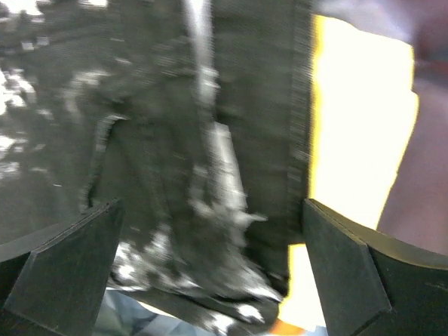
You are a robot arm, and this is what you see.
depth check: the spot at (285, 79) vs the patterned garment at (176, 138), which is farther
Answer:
patterned garment at (176, 138)
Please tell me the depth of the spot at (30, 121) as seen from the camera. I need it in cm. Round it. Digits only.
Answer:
21
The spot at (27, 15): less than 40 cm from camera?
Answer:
yes
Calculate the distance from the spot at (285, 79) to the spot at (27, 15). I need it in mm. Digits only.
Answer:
169
